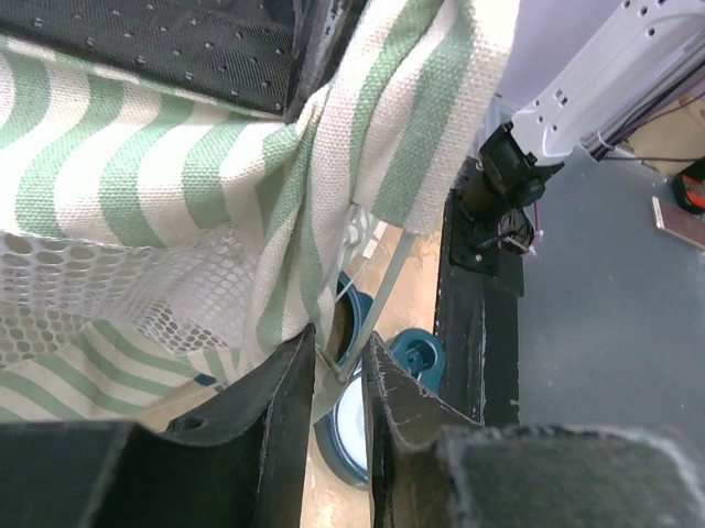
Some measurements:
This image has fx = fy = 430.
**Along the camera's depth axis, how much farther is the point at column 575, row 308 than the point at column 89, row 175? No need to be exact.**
It's 50 cm deeper.

